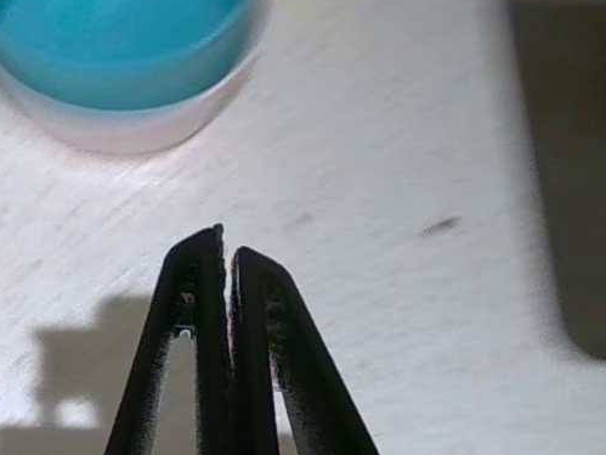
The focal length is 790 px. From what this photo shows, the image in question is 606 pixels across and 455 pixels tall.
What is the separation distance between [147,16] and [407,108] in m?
0.119

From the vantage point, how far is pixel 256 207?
0.329m

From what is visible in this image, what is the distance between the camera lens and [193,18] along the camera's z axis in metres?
0.344

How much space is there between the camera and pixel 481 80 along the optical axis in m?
0.380

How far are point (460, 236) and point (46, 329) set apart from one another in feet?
0.557

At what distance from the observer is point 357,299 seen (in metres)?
0.318

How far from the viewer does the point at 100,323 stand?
294 millimetres

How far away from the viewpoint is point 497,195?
0.353m

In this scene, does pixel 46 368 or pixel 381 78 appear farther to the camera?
pixel 381 78

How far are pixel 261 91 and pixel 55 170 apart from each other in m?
0.097

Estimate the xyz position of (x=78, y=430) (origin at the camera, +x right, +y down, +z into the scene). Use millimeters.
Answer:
(-80, 73, 274)

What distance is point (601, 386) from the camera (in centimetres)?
32.1

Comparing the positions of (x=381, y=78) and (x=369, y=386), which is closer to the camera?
(x=369, y=386)

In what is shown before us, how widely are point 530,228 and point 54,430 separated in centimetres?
20.7

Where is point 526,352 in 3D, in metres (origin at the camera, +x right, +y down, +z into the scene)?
(0.083, 0.048, 0.321)

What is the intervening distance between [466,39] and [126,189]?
0.569 feet

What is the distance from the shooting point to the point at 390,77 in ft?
1.220

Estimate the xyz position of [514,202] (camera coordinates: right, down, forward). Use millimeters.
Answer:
(85, -9, 352)

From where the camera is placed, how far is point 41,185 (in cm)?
31.5

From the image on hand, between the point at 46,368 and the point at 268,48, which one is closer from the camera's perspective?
the point at 46,368

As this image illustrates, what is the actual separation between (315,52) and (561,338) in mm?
159
